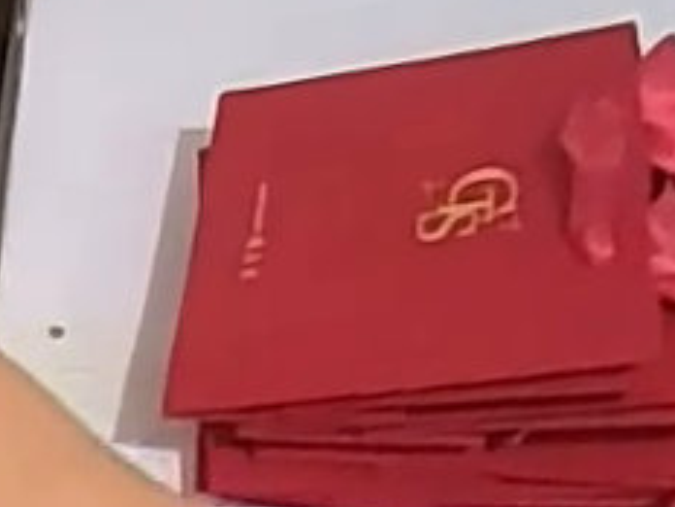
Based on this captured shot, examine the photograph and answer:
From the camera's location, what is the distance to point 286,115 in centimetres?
57.1

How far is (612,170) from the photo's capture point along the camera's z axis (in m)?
0.50

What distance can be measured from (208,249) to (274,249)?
0.02m

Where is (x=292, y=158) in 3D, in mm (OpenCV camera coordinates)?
(-15, -31, 554)

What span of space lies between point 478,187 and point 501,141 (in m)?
0.02

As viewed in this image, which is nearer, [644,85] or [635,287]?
[635,287]

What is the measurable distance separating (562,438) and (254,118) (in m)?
0.15

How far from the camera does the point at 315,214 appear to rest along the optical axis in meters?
0.54

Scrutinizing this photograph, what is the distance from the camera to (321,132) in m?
0.56

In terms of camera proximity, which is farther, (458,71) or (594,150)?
(458,71)

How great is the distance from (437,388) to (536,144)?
90 mm

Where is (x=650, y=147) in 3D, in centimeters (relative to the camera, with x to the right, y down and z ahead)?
(9.2, -3.1, 52.2)

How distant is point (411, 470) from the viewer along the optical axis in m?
0.51

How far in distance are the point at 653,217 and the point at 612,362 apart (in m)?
0.05

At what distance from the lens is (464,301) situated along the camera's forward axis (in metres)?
0.50

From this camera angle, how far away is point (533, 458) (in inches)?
19.85

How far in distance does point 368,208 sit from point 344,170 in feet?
0.07

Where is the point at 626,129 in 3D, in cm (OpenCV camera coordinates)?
(8.4, -3.6, 51.5)

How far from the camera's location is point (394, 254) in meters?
0.52

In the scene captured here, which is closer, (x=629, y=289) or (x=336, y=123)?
(x=629, y=289)

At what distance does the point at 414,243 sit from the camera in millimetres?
517
